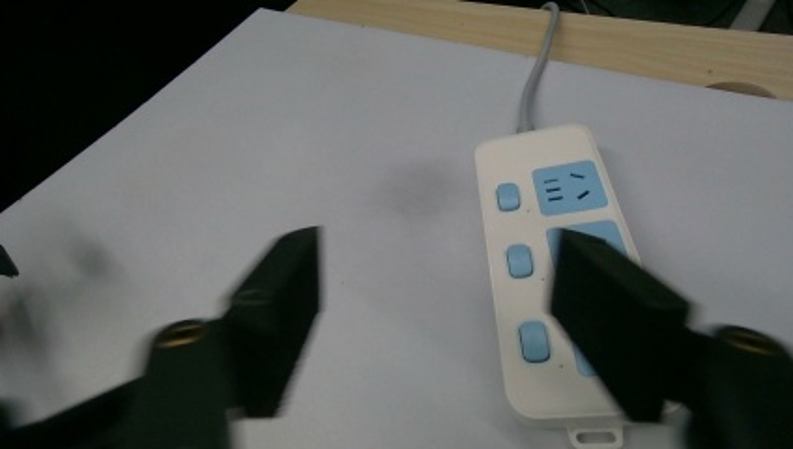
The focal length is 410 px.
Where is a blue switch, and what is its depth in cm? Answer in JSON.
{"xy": [535, 347], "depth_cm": 17.9}
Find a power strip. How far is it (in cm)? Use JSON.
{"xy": [547, 191], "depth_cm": 22.3}
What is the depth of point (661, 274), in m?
0.21
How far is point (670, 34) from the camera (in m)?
0.31
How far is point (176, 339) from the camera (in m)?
0.07
